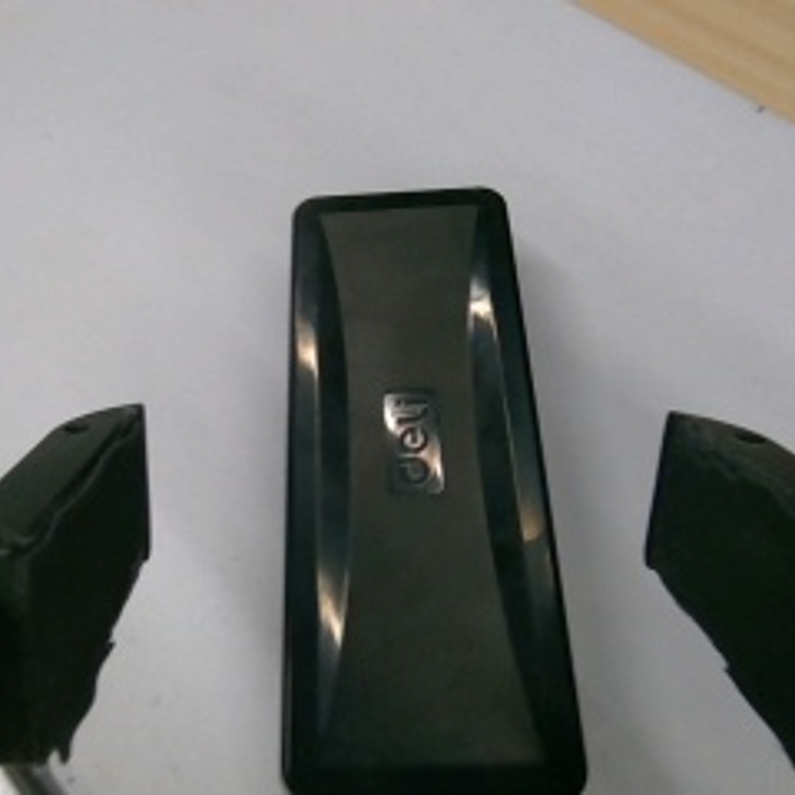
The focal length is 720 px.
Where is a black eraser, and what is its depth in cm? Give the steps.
Pixel: (422, 498)
Edge pixels: (289, 491), (544, 491)
Size in the image = 544 − 289 = 255 px
Physical size ≈ 4.7 cm
Depth = focal length × physical size ÷ size in the image = 720 × 4.7 ÷ 255 = 13.3 cm
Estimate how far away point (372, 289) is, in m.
0.15
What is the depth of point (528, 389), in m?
0.14
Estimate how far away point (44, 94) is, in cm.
23.0
